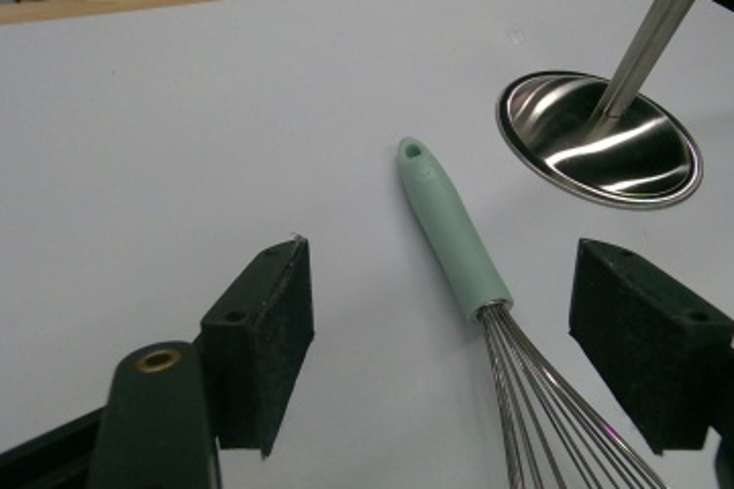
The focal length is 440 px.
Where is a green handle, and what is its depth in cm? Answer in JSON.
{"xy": [476, 280], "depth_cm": 19.5}
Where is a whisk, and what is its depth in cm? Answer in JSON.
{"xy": [586, 461], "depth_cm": 17.6}
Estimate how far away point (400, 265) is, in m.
0.225
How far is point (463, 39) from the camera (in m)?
0.370
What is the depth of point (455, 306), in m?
0.215
